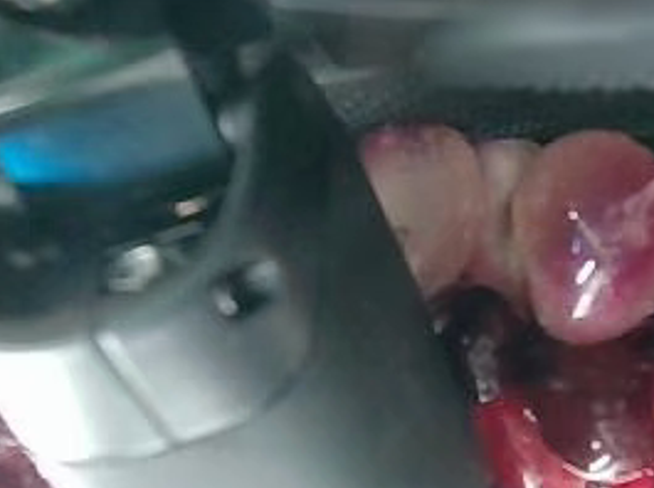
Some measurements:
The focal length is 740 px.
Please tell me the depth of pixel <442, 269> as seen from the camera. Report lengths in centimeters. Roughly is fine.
9
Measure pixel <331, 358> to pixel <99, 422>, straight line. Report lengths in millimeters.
17
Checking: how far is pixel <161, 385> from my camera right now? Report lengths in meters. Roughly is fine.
0.05
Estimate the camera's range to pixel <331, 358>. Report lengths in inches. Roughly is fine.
2
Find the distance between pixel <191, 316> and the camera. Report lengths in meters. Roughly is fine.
0.05
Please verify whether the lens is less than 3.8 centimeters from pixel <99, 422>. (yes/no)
No.
